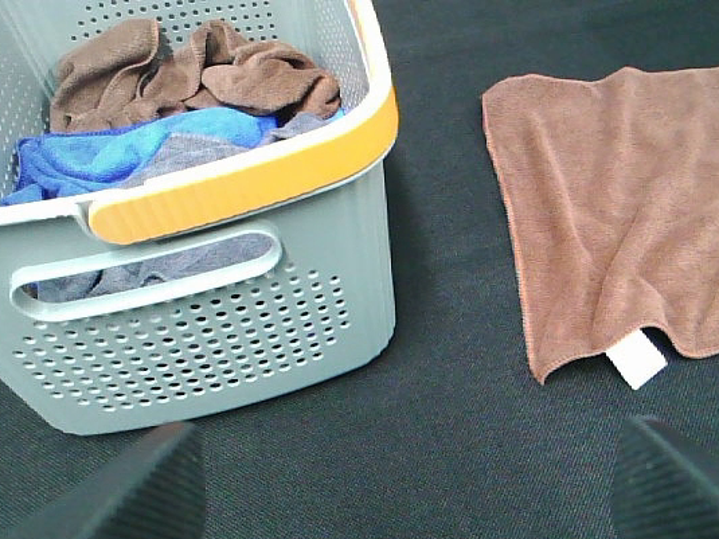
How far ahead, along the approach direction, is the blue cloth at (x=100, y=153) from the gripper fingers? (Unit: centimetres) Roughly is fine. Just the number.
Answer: 39
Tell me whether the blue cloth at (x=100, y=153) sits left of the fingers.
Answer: yes
